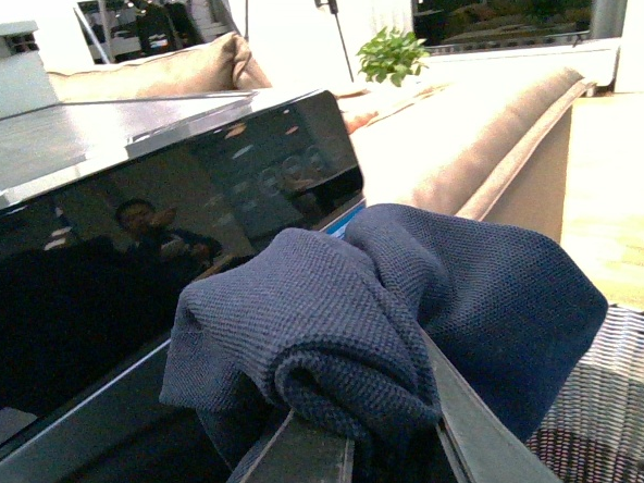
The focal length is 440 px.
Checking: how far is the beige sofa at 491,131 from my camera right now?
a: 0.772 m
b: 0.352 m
a

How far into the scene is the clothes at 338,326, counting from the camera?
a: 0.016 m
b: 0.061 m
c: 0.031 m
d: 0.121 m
b

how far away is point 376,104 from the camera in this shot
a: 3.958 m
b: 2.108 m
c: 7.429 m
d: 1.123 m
d

